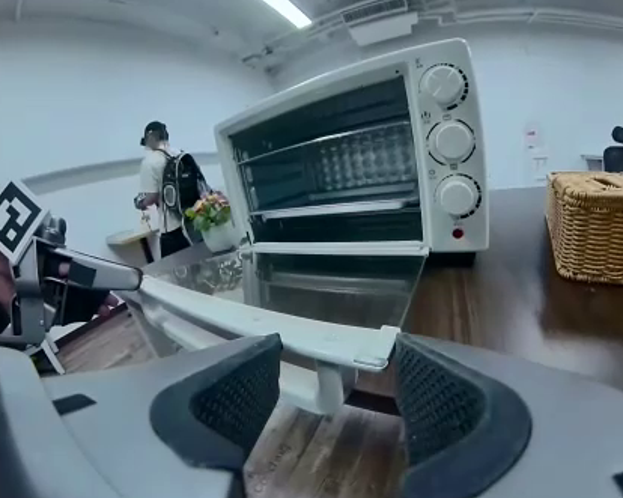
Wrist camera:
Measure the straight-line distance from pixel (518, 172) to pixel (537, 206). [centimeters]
About 329.7 centimeters.
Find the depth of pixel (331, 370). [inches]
About 4.2 inches.
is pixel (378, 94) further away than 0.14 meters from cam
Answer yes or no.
Yes.
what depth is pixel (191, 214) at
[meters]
About 0.538 meters.
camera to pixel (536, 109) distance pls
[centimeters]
About 190.8 centimeters.
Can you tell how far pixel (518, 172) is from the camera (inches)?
About 94.0 inches.
